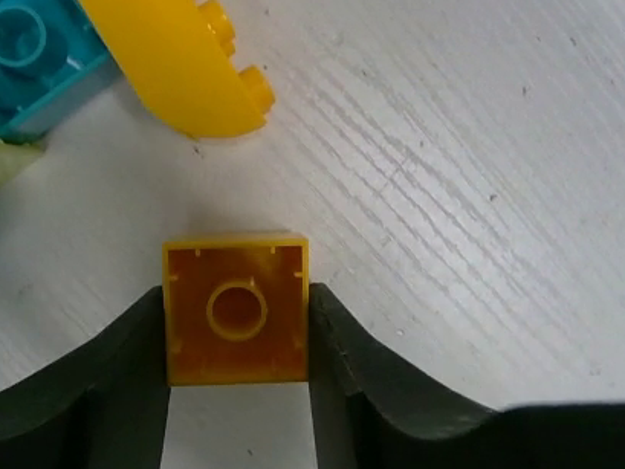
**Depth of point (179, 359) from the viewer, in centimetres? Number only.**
13.2

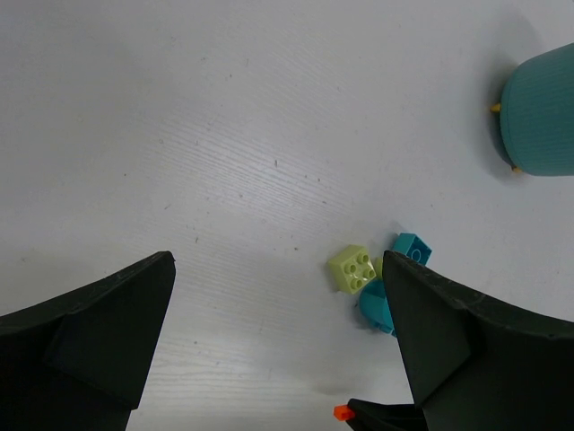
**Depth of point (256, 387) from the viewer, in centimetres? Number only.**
28.7

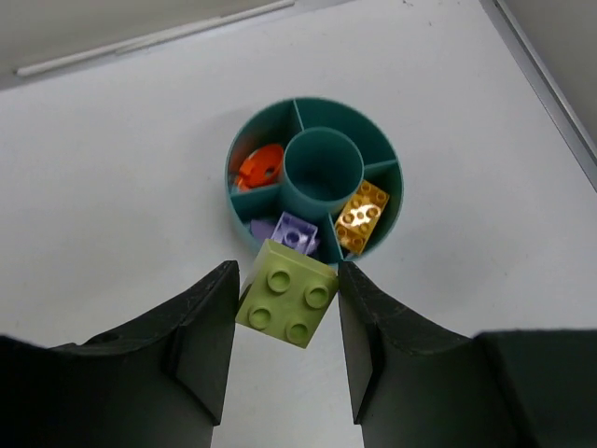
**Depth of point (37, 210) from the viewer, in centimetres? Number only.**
34.6

